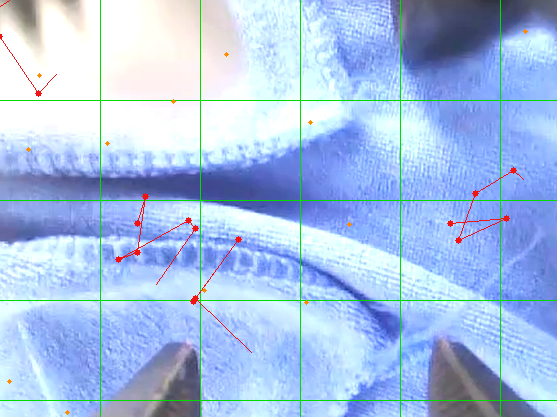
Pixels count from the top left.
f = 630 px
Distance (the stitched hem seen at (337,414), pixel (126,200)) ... 3.2 inches
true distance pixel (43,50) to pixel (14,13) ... 0.6 inches
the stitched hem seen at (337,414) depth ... 6.7 inches
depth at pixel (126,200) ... 6.7 inches
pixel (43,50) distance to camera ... 7.2 inches
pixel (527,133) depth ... 6.7 inches
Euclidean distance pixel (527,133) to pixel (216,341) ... 4.0 inches
